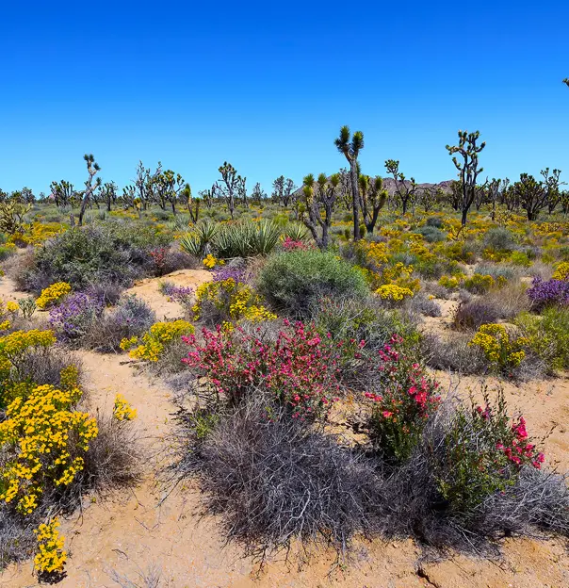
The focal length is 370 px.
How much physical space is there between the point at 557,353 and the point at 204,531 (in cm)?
555

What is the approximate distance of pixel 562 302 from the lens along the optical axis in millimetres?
7434

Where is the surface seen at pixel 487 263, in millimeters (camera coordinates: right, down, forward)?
(7106, -1072, 13047)

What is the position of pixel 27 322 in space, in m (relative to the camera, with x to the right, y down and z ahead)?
(-4.57, 0.51, 6.63)

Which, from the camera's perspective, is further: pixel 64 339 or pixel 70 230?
pixel 70 230

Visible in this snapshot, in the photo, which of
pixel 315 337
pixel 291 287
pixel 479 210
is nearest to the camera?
pixel 315 337

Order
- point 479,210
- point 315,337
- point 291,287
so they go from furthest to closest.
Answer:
point 479,210
point 291,287
point 315,337

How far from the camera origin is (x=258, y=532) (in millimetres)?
2877

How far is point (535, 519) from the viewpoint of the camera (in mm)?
2959

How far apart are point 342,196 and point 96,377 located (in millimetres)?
43425

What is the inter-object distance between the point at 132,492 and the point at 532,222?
33268 millimetres

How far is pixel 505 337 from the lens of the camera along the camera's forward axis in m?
5.48

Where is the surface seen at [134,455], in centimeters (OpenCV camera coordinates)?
(-143, 153, 354)

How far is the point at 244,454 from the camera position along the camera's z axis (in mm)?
3145

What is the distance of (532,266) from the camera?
1196cm

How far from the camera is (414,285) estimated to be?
29.9 ft

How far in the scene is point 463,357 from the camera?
219 inches

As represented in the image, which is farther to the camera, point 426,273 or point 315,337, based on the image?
point 426,273

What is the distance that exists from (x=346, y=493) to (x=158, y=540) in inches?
58.7

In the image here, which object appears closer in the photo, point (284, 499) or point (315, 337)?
point (284, 499)

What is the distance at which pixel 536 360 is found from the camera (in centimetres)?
552

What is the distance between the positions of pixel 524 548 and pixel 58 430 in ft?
12.2

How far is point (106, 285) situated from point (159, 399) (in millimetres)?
4826
